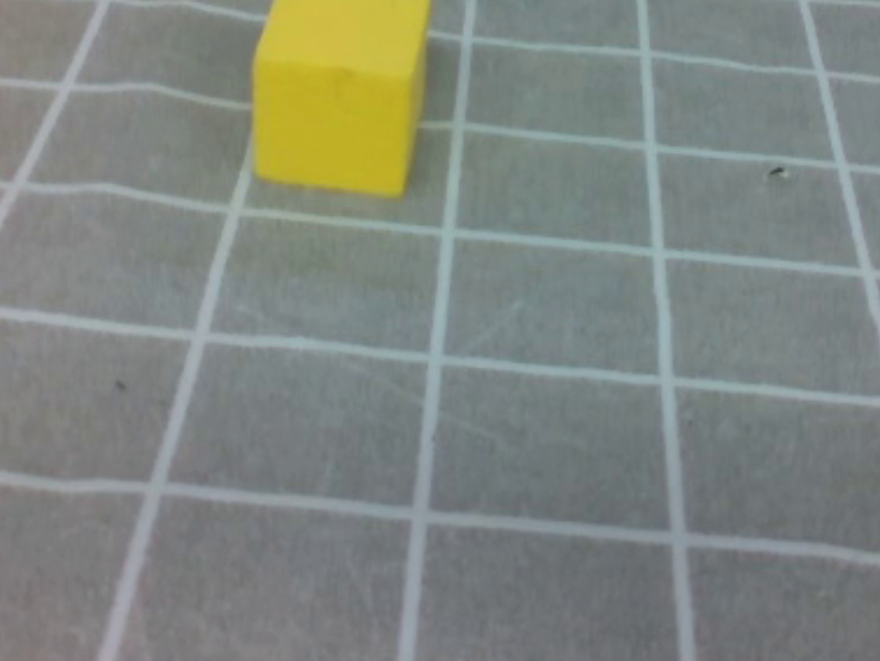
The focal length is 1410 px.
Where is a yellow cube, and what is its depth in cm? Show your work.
Location: (341, 54)
Edge pixels: (255, 73), (423, 95)
Size in pixels = √((423 − 255)² + (95 − 73)²) = 169 px
Physical size ≈ 3.8 cm
Depth = focal length × physical size / size in pixels = 1410 × 3.8 / 169 = 31.7 cm
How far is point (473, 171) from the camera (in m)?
0.345
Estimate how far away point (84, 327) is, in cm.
29.3
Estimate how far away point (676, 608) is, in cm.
25.8
